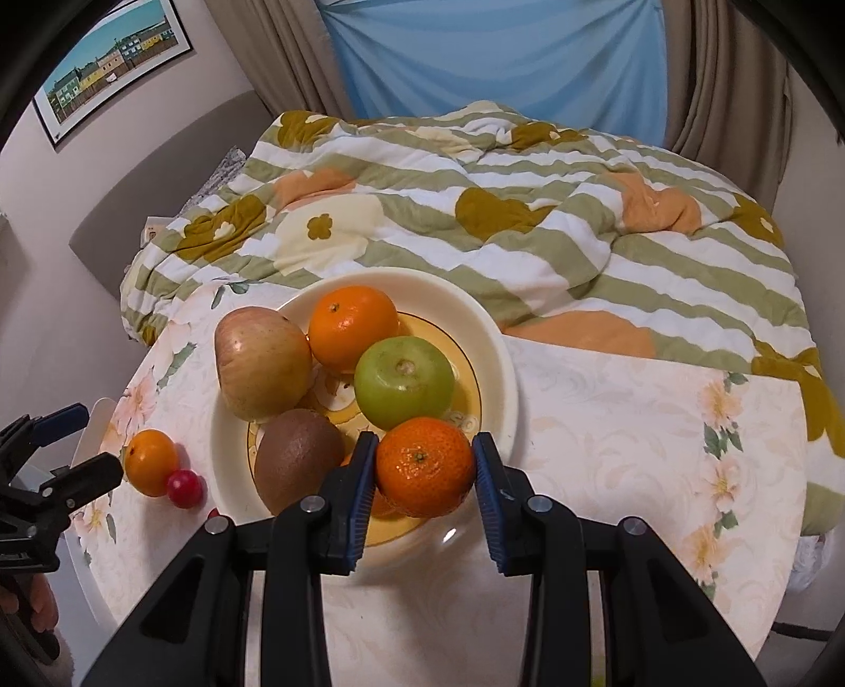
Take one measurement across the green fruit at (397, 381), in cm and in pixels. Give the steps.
Actual size ≈ 4.9 cm
Opposite edges: (355, 392), (452, 368)
Size in the image = sqrt((452 - 355)^2 + (392 - 368)^2) = 100 px
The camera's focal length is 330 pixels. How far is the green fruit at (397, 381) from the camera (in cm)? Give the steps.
Distance = focal length * actual size / size in the image = 330 * 4.9 / 100 = 16.2 cm
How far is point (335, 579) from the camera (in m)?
0.149
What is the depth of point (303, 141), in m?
0.777
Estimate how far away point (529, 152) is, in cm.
69.2
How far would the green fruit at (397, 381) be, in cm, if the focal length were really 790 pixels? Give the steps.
Distance = focal length * actual size / size in the image = 790 * 4.9 / 100 = 38.7 cm
